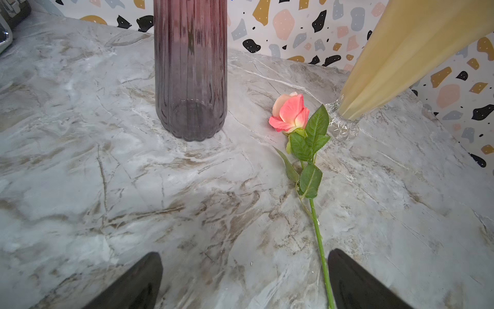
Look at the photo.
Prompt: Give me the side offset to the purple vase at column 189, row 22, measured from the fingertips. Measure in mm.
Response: 50 mm to the left.

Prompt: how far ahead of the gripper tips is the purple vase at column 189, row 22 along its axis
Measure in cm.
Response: Roughly 13.5 cm.

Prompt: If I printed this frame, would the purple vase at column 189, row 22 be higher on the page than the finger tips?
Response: Yes.

